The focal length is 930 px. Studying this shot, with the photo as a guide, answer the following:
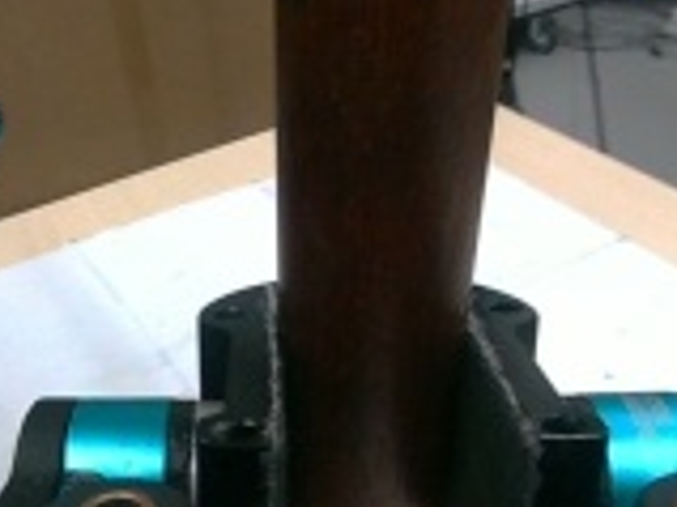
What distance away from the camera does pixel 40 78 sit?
1.875 m

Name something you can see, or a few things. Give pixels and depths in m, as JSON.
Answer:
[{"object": "steel ladle", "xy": [393, 155], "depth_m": 0.080}]

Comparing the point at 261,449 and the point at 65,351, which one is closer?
the point at 261,449

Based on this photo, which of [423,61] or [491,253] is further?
[491,253]

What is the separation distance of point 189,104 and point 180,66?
0.090m

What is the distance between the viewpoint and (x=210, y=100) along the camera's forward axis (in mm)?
2084

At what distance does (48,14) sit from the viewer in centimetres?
182.9

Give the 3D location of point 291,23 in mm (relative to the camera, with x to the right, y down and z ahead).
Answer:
(-4, -19, 79)

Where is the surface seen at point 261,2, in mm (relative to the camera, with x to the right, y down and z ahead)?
(-171, -541, 2046)

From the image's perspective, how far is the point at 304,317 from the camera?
8.9cm

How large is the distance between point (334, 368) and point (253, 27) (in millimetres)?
2044

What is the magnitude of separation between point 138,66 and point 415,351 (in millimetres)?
1967

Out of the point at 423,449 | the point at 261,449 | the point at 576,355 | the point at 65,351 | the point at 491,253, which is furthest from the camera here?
the point at 491,253

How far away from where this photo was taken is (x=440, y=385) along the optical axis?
93 millimetres

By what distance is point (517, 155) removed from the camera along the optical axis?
2.175 feet

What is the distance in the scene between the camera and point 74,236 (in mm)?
613

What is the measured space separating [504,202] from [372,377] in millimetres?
503

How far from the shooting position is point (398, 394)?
0.090 metres
